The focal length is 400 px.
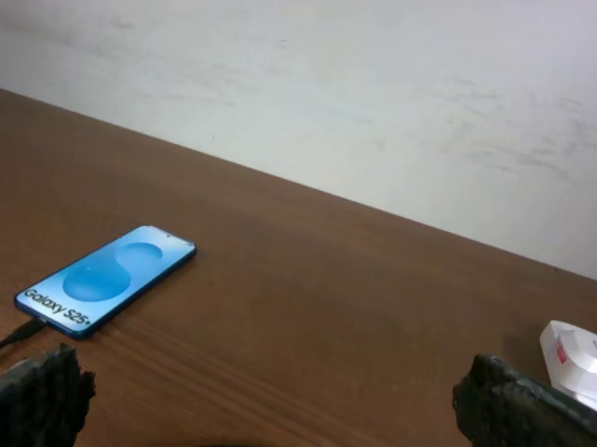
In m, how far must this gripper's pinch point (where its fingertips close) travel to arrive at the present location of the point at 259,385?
0.228

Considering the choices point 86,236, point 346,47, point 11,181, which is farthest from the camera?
point 346,47

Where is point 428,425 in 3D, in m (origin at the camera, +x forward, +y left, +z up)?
(0.304, -0.096, -0.150)

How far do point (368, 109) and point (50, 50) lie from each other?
59.2 cm

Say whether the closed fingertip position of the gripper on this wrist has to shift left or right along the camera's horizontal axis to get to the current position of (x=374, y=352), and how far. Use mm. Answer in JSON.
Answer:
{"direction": "right", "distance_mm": 72}

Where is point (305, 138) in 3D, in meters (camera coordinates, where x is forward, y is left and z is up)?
(0.636, -0.010, 0.134)

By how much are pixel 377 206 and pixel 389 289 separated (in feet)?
0.712

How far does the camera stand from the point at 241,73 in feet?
2.059

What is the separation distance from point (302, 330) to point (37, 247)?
0.896ft

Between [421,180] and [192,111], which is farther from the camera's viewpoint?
[192,111]

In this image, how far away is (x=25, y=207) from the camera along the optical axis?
0.441 m

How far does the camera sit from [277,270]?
0.439m

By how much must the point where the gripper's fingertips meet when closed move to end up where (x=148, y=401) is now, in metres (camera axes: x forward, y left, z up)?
(0.176, 0.098, -0.088)

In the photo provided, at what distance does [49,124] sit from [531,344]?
77.2 cm

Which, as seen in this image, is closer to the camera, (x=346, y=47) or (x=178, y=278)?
(x=178, y=278)

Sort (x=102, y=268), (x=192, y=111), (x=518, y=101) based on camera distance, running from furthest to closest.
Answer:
(x=192, y=111), (x=518, y=101), (x=102, y=268)

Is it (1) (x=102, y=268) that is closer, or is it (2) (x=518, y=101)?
(1) (x=102, y=268)

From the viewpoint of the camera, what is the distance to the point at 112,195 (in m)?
0.507

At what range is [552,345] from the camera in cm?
38.1

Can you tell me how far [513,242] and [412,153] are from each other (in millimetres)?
192

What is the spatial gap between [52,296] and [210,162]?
388 mm

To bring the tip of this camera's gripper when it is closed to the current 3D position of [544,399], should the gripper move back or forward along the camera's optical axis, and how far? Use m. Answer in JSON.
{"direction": "back", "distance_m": 0.022}

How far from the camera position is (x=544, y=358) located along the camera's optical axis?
0.402 meters

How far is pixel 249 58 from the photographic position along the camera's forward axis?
0.615m

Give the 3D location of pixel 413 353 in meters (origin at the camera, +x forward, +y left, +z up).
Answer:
(0.369, -0.103, -0.117)

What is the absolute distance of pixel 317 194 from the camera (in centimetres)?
64.5

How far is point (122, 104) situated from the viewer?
2.346 ft
